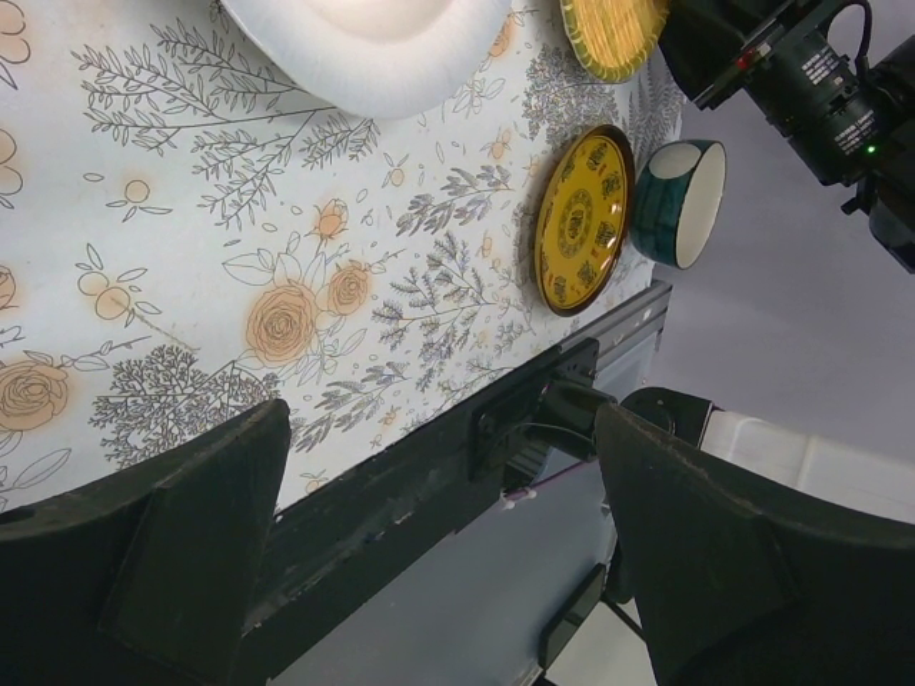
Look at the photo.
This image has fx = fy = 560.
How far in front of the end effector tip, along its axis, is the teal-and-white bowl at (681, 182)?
32.1 centimeters more.
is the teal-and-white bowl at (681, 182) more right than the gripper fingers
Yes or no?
Yes.
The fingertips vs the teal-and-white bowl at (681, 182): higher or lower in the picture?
In the picture, the fingertips appear lower than the teal-and-white bowl at (681, 182).
